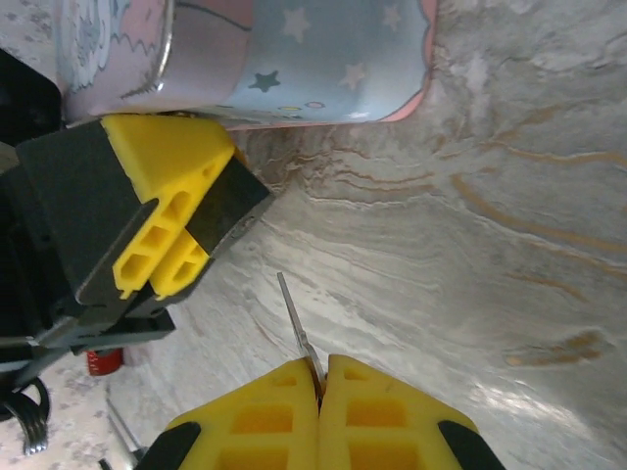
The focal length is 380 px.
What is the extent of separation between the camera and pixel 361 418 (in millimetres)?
72

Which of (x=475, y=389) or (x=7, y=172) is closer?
(x=475, y=389)

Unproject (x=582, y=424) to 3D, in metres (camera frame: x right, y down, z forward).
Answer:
(0.060, 0.043, 0.086)

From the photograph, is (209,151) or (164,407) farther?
(164,407)

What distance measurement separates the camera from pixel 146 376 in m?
0.40

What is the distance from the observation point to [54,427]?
58.7cm

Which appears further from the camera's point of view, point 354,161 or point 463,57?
point 354,161

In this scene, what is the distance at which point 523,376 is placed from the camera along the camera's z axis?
0.10 m

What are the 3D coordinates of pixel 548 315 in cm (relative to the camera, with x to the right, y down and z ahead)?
(5.5, 1.9, 8.9)

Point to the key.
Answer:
[297, 321]

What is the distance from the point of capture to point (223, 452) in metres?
0.06

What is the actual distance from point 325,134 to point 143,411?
420mm

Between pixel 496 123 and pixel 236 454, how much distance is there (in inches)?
3.64

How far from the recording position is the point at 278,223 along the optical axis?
17.7 cm

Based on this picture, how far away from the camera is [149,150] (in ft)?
0.39

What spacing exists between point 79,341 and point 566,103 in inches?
6.15

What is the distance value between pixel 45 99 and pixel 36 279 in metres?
0.10

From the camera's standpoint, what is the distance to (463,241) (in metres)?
0.10
